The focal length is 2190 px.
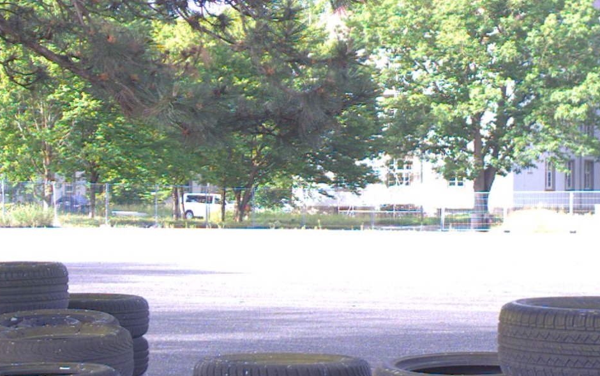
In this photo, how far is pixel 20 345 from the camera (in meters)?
8.86

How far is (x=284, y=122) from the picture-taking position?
413 inches

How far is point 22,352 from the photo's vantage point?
8.60 meters

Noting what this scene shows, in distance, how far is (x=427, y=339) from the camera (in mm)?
21372

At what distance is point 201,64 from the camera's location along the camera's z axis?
32.0 ft

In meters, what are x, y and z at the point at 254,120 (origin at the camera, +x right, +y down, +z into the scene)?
(-0.22, -0.33, 10.64)

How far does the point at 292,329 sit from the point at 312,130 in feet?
40.9

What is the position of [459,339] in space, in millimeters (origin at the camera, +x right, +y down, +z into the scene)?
(1576, 1479, 21625)

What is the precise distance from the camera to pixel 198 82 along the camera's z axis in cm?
968

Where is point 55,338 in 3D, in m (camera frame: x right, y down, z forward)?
(-1.01, 0.62, 9.02)

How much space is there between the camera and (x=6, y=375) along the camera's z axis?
8575 millimetres

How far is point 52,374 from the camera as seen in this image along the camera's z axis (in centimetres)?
844

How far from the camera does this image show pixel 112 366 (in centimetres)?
855
